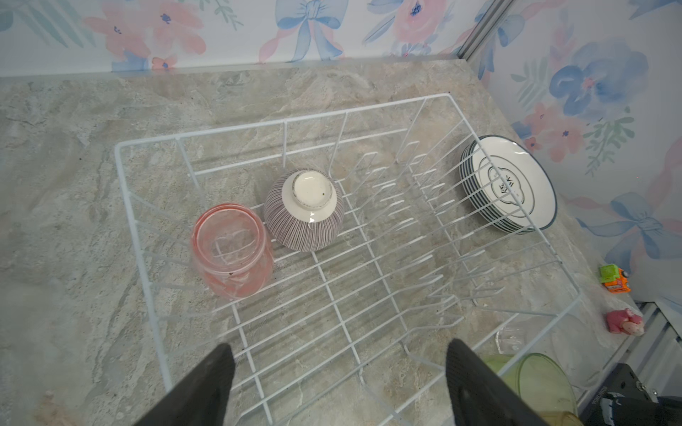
To get the pink tumbler centred in the shot as soon as possible, should the camera turn left or right?
A. left B. right
A.

Could a small rightward step, from the camera's view, help line the gripper up with the pink tumbler?
A. yes B. no
B.

